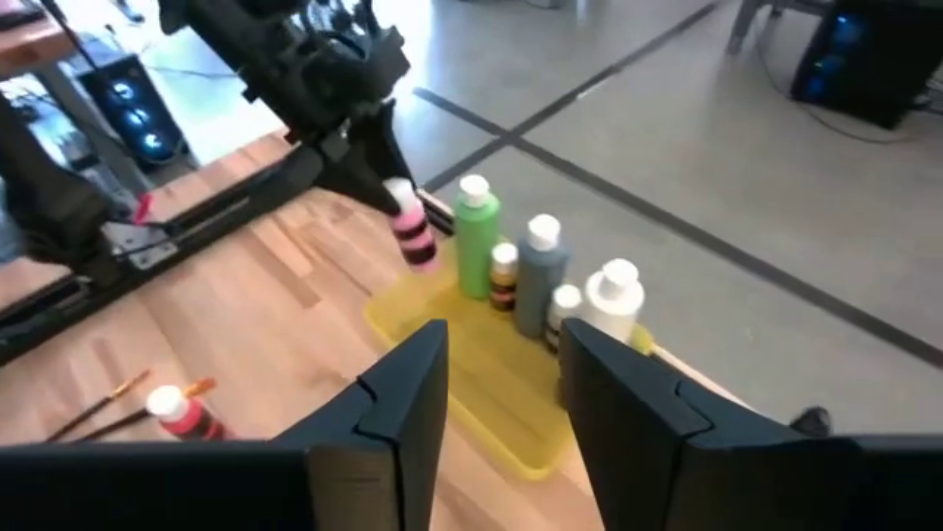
Prompt: The arm nudges the white cap seen at (168, 404) directly toward the bottle seen at (479, 205). In which image direction does the white cap seen at (168, 404) move, right or left?
Response: right

Prompt: After a left-right flip of the image, is the white cap seen at (168, 404) to the left or right of the bottle seen at (479, 205)?
Response: right

Prompt: Reading the picture downward from its upper edge, which comes last, the white cap seen at (168, 404) or the bottle seen at (479, 205)?
Response: the white cap

